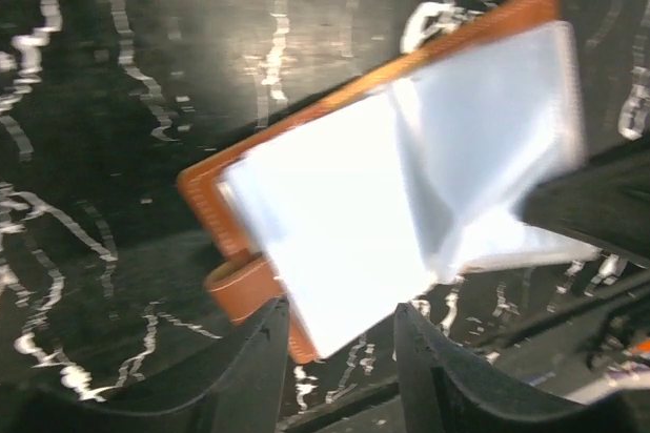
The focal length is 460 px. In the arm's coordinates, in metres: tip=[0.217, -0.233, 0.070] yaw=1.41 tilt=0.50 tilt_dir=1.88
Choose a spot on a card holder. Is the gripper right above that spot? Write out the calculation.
Card holder: at (241, 284)
Spot straight below the gripper: (303, 257)
Gap right in the picture ≈ -0.023 m
Gap up in the picture ≈ -0.008 m
Picture right, in the arm's axes = (cos(yaw), sin(yaw)) = (cos(1.41), sin(1.41)) = (0.160, 0.987)
Picture up, in the arm's axes = (-sin(yaw), cos(yaw)) = (-0.987, 0.160)
Move = gap right × picture right + gap up × picture up = -0.023 × (0.160, 0.987) + (-0.008) × (-0.987, 0.160) = (0.004, -0.024) m
Goal = tip + move = (0.217, -0.233) + (0.004, -0.024) = (0.221, -0.257) m
Distance to move = √(0.004² + (-0.024)²) = 0.024 m
Lined up (within 0.02 m)? 0.024 ≥ 0.02, so no
